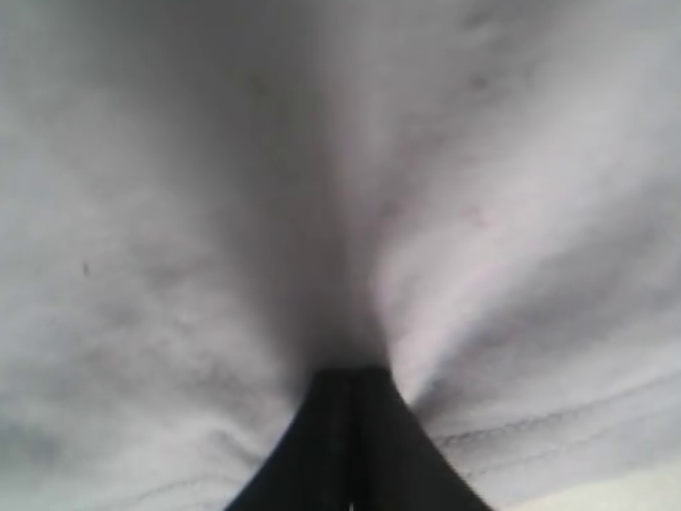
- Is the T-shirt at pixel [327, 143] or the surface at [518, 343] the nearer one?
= T-shirt at pixel [327, 143]
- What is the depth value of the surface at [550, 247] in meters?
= 0.109
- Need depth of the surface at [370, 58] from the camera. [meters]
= 0.087
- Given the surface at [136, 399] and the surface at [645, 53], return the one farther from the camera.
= surface at [136, 399]
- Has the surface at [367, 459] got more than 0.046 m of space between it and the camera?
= yes
